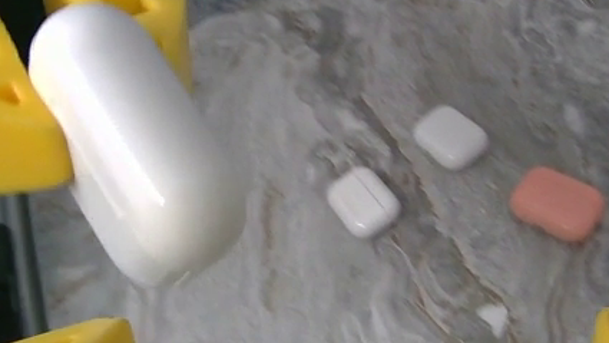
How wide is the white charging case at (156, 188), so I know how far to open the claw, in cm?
2.8 centimetres
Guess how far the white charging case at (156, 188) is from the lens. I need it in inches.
3.9 inches
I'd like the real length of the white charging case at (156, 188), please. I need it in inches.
2.3 inches
